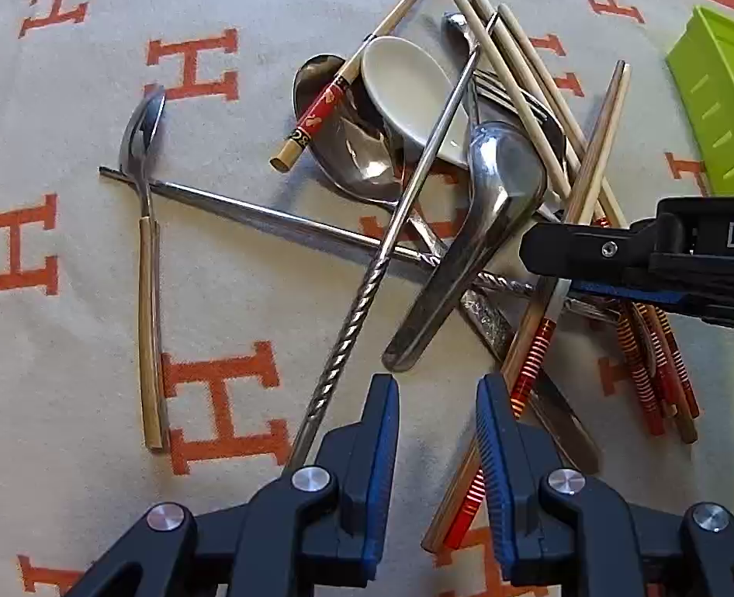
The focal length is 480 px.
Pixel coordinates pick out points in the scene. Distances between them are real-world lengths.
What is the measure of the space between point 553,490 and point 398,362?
10.4 centimetres

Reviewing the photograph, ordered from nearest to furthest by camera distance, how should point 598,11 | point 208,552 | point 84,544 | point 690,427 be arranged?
point 208,552 → point 84,544 → point 690,427 → point 598,11

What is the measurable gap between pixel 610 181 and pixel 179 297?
20.3 cm

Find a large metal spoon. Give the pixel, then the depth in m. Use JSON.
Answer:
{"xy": [503, 187], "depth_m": 0.172}

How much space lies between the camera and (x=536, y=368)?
0.540 ft

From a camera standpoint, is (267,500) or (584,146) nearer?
(267,500)

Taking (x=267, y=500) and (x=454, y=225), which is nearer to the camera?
(x=267, y=500)

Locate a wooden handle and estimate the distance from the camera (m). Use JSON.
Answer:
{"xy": [147, 241], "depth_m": 0.171}

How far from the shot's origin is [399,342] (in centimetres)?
17.6

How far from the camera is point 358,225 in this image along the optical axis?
0.188 m

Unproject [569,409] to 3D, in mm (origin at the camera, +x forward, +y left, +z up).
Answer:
(180, -82, -47)

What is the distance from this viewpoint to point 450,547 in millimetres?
165

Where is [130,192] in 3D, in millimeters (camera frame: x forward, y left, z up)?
(179, 100, 42)

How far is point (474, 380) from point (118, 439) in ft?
0.459

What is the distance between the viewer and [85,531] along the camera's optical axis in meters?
0.148

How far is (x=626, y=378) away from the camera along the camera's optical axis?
18.8 cm

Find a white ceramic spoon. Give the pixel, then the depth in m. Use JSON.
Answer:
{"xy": [410, 94], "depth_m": 0.183}

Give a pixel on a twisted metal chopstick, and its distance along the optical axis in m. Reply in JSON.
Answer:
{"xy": [386, 257], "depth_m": 0.181}

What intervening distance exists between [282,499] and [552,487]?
0.048m

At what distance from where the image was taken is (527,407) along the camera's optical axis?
18.0cm

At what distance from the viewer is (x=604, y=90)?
0.734ft
